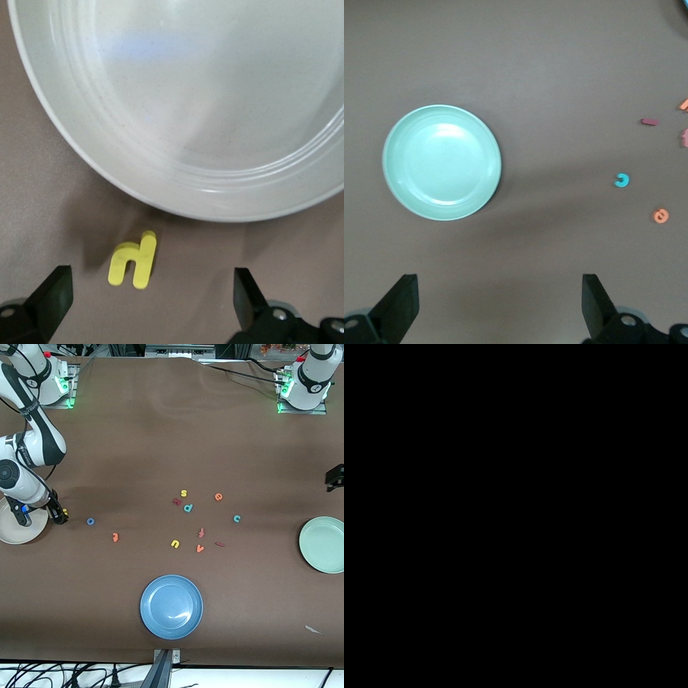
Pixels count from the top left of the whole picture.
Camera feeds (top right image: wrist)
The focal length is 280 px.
(1) For the fingers to point straight at the green plate at column 442, row 162, how much horizontal and vertical travel is needed?
Solution: left: 12.2 cm, up: 5.5 cm
(2) Tell me the along-axis distance from the gripper's tips to the green plate at column 442, row 162.
Solution: 32.6 cm
